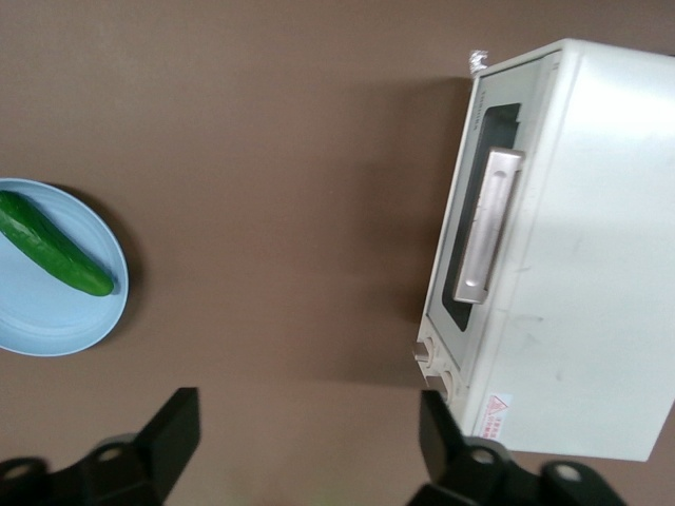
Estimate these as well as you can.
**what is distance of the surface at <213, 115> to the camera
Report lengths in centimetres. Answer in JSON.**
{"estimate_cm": 47}

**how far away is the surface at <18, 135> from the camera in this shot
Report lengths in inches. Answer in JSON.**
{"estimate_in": 18}

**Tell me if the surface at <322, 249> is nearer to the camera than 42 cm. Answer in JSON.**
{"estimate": false}

